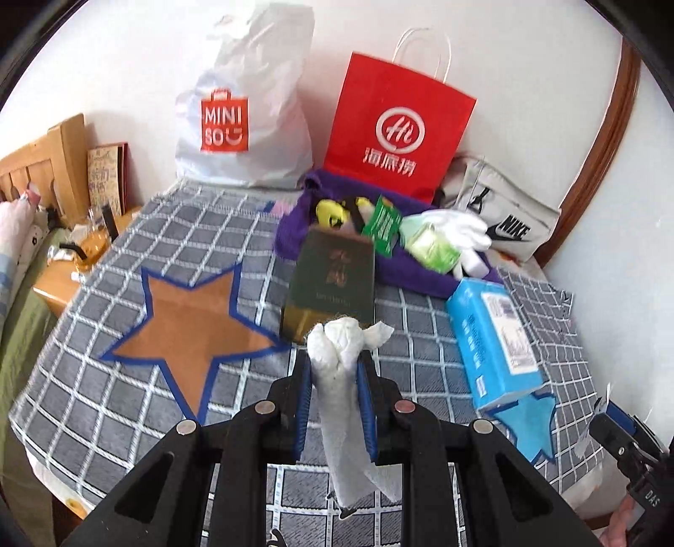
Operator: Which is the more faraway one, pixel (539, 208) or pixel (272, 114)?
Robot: pixel (539, 208)
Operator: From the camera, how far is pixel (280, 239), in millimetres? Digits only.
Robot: 307
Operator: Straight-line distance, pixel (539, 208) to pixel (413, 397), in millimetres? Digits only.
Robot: 543
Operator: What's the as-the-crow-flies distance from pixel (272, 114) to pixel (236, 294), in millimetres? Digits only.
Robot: 251
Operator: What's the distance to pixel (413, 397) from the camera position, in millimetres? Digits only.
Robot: 245
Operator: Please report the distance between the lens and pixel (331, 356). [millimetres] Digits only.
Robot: 110
